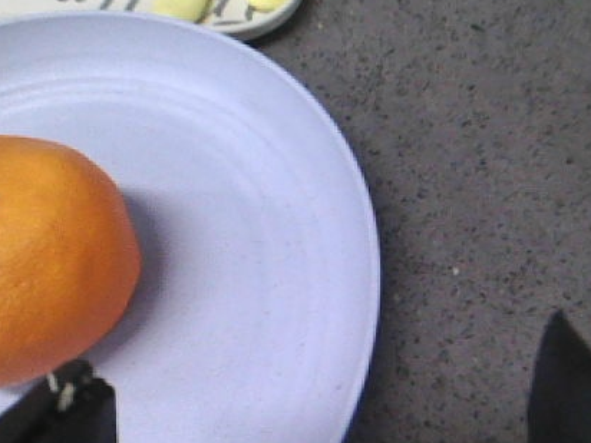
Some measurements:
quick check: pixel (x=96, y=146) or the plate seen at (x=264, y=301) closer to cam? the plate seen at (x=264, y=301)
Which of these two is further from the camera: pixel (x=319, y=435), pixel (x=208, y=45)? pixel (x=208, y=45)
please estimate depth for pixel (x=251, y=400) 21 cm
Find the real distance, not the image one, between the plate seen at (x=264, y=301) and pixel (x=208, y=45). 10 cm
